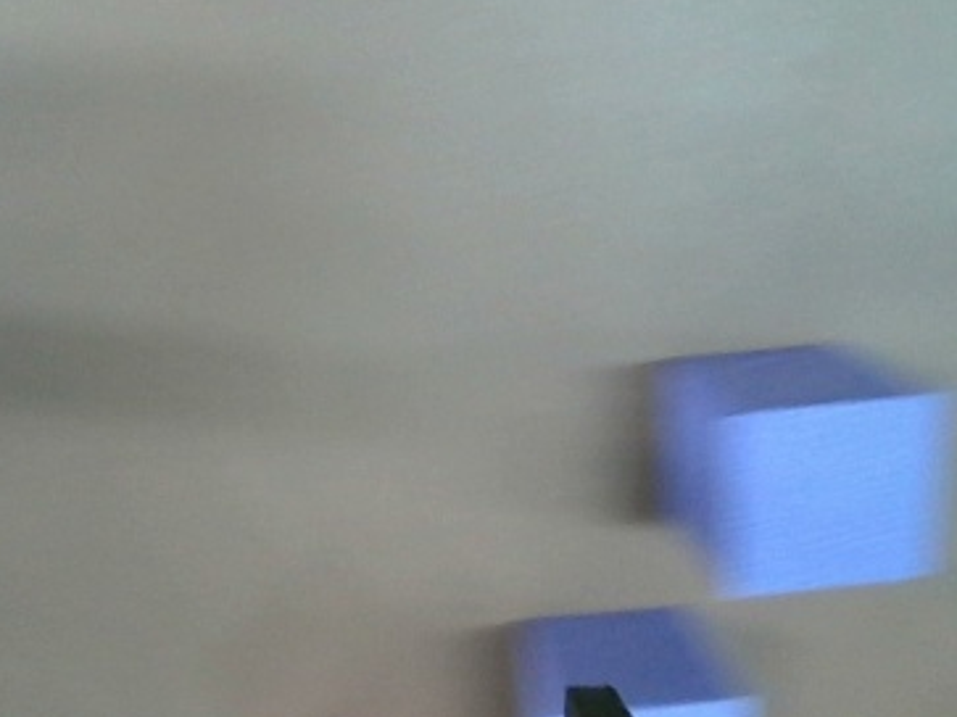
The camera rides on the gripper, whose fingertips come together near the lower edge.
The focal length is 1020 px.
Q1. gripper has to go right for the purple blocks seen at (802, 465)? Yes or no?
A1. Yes

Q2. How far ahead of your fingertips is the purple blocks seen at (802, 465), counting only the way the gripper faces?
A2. About 14.2 cm along the axis.

